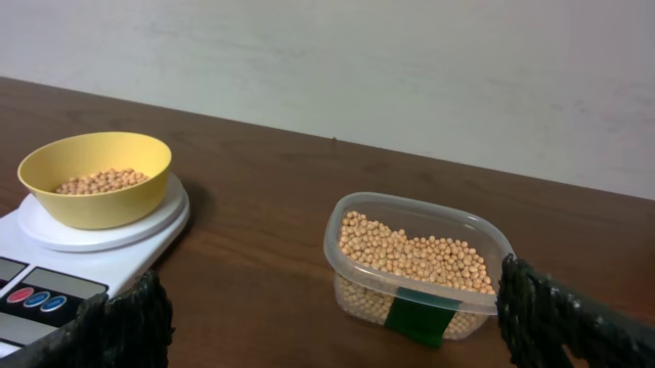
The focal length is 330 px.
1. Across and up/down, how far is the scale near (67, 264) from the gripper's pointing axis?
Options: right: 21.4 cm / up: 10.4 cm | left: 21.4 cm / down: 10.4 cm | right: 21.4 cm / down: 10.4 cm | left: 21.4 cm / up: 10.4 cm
left: 21.4 cm / down: 10.4 cm
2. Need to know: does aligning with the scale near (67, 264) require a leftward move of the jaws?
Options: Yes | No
Yes
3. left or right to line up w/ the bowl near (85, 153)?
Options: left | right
left
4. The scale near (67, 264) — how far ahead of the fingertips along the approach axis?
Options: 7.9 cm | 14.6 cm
14.6 cm
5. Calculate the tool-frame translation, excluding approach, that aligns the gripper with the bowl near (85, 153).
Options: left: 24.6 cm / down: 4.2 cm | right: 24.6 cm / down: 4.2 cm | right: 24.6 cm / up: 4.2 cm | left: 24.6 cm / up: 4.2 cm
left: 24.6 cm / down: 4.2 cm
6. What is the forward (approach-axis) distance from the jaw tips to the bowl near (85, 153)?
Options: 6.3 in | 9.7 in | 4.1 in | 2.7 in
9.7 in
